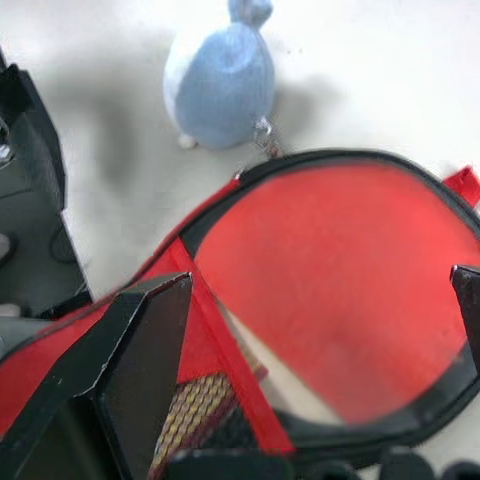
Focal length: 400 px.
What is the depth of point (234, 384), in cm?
18.4
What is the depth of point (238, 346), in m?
0.198
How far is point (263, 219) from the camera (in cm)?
23.0
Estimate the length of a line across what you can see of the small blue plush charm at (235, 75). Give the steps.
True size: about 7.1 cm
Endpoints: (164, 75), (274, 75)
Apparent size = 274 - 164 = 110 px
